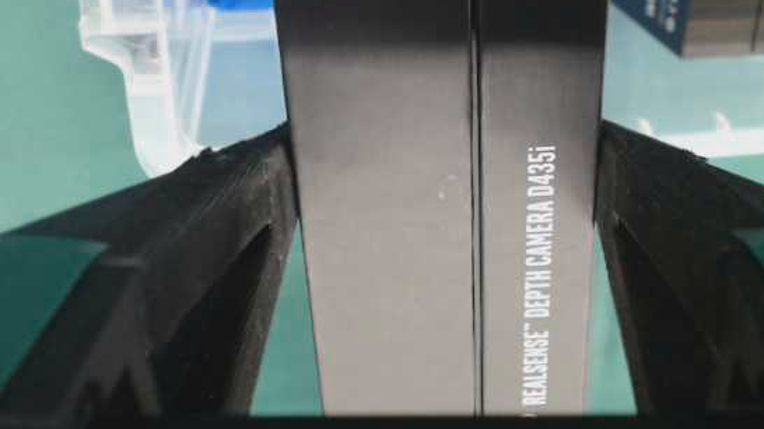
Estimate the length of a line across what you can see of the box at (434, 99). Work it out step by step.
True size ≈ 5.3 cm
Endpoints: (287, 99), (599, 99)
Size in the image = 599 - 287 = 312 px
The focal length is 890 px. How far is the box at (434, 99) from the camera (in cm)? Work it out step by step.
Distance from the camera = focal length × true size / size in the image = 890 × 5.3 / 312 = 15.1 cm
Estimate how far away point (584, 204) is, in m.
0.159
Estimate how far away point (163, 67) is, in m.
0.265
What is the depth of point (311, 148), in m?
0.153
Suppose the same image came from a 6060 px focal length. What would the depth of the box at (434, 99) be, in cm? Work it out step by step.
Distance from the camera = focal length × true size / size in the image = 6060 × 5.3 / 312 = 102.9 cm
